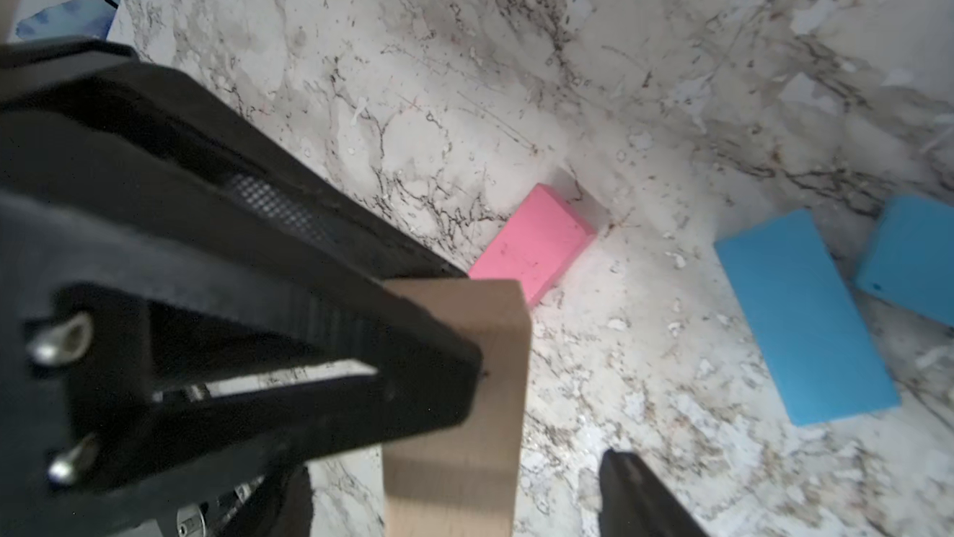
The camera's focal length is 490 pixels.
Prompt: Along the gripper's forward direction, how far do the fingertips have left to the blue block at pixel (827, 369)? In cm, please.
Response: about 5.0 centimeters

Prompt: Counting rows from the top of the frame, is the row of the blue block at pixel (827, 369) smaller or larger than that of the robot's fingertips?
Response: smaller

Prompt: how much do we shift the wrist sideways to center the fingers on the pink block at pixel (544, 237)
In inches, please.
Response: right by 1.5 inches

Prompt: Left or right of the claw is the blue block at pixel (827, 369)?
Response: right

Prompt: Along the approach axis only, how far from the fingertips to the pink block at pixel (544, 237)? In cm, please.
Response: about 10.7 centimeters

